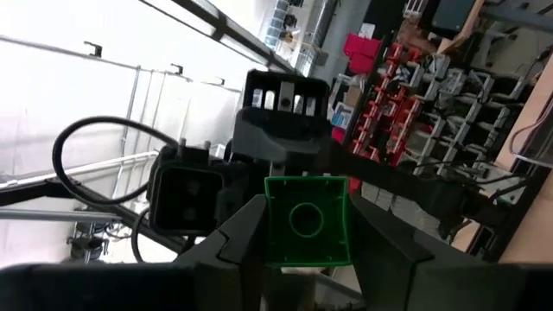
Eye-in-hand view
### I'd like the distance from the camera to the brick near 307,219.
0.3 feet

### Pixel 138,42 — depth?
7.5 feet

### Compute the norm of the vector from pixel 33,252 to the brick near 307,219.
9.3 feet

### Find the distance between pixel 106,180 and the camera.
8.7 feet

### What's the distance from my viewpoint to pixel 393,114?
6.8 feet

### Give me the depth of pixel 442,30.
6.1 feet

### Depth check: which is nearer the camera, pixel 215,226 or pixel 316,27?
pixel 215,226

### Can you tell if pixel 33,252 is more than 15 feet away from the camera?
no

